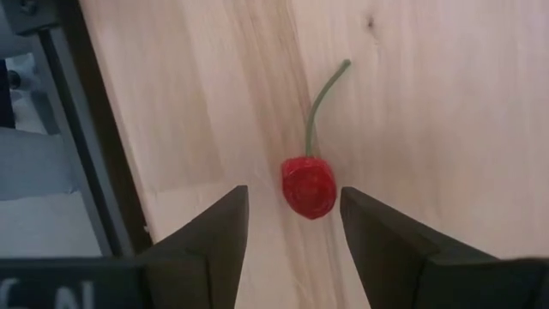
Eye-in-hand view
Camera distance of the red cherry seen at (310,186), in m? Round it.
0.11 meters
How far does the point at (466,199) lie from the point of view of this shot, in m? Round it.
0.12 meters
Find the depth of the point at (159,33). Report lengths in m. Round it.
0.13 meters
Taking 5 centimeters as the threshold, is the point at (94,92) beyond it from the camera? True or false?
true
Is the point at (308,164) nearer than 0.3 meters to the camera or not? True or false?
true
